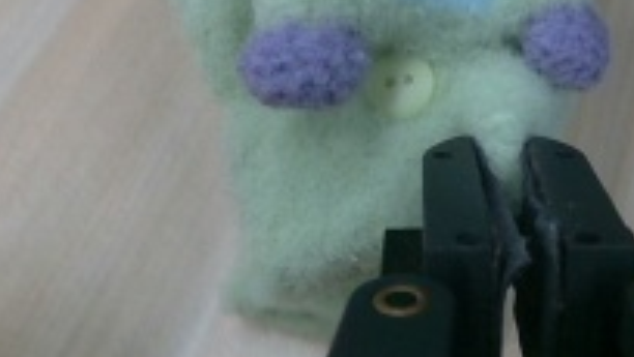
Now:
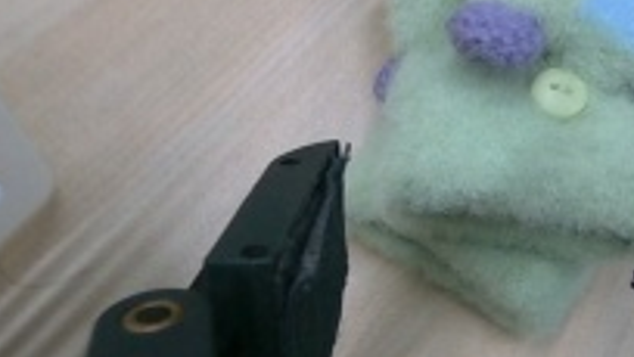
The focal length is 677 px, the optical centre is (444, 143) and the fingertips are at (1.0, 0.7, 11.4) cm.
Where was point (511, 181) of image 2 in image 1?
[385, 222]
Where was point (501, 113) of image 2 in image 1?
[344, 143]
